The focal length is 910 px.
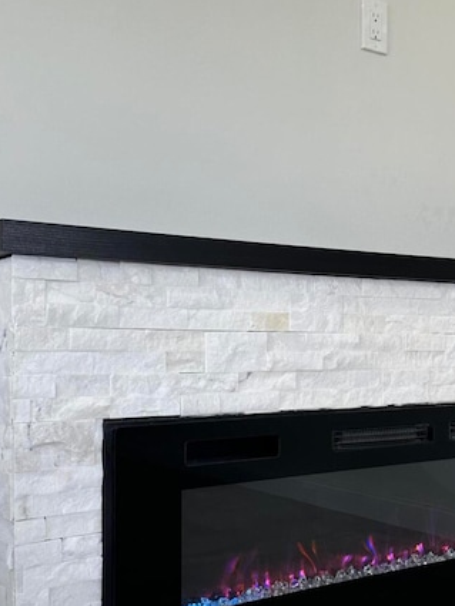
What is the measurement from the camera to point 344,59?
2.33m

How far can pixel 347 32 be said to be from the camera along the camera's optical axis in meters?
2.35

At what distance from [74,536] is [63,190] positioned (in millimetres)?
719

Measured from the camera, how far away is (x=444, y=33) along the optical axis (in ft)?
8.30

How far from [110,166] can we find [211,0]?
48 cm

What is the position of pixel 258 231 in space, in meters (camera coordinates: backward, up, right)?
(-2.18, 0.17, 0.08)

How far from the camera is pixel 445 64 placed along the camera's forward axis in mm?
2525

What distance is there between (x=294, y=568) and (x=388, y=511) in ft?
0.90

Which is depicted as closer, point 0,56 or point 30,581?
point 30,581

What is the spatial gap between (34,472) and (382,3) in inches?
60.6

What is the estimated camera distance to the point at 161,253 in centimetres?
169

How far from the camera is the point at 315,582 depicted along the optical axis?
192 centimetres

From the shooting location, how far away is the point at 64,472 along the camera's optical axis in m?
1.63

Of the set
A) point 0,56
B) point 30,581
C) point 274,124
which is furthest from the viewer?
point 274,124

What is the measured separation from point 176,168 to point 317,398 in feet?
1.99

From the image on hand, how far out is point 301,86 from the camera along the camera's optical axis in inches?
89.1

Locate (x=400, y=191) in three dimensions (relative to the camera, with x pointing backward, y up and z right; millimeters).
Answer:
(-2414, 297, 462)

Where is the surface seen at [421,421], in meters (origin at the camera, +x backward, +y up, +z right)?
(-2.07, -0.28, 0.45)

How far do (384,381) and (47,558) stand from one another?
0.83 metres

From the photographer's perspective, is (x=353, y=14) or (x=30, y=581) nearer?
(x=30, y=581)

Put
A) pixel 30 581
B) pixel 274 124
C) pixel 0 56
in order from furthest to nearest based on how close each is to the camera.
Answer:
pixel 274 124 > pixel 0 56 > pixel 30 581

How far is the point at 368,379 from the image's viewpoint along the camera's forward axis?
2.00 metres
